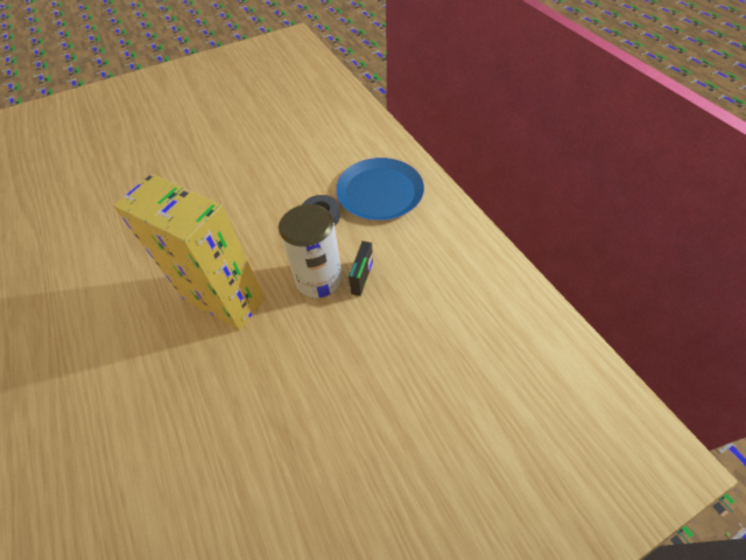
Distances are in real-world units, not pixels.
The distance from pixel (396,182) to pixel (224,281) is 34.3 cm.
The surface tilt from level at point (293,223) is 0°.
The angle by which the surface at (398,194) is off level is 0°.
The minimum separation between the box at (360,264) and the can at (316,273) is 1.8 cm.
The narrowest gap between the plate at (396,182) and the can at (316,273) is 8.8 cm.
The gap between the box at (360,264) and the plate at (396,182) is 6.8 cm.
